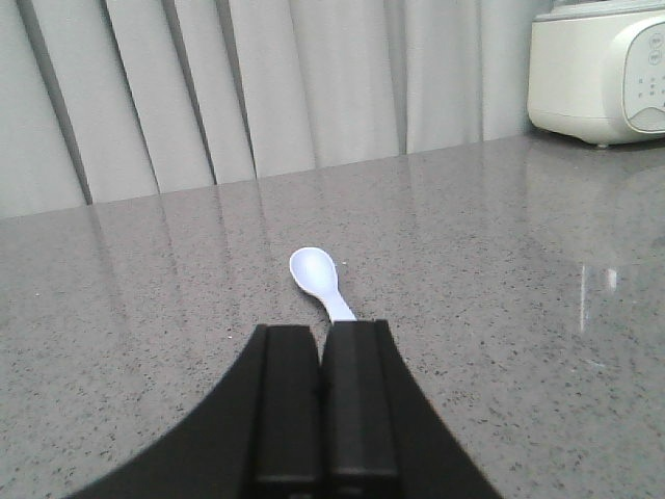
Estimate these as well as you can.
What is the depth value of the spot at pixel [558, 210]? ~20.1 inches
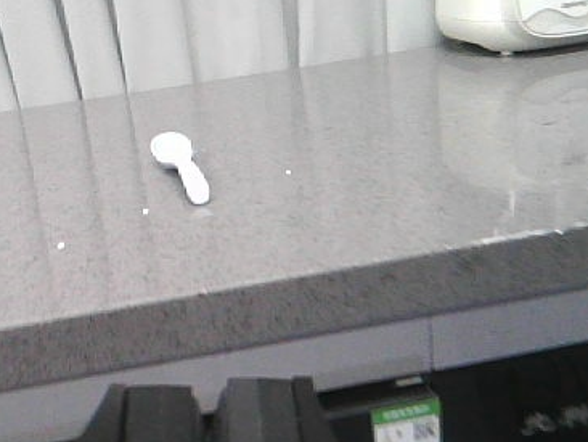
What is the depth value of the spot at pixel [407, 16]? ~43.4 inches
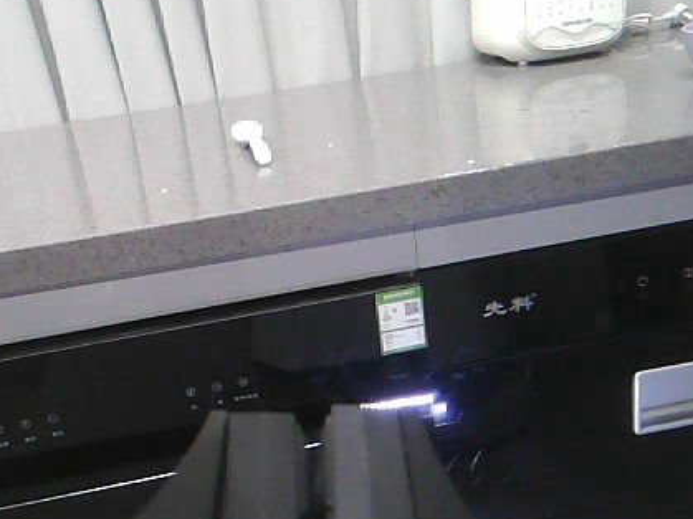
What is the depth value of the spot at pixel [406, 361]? ~31.5 inches
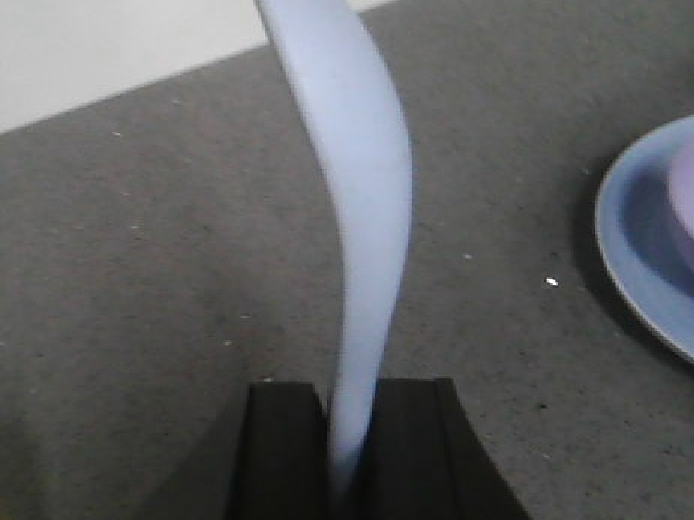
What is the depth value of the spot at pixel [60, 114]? ~23.7 inches
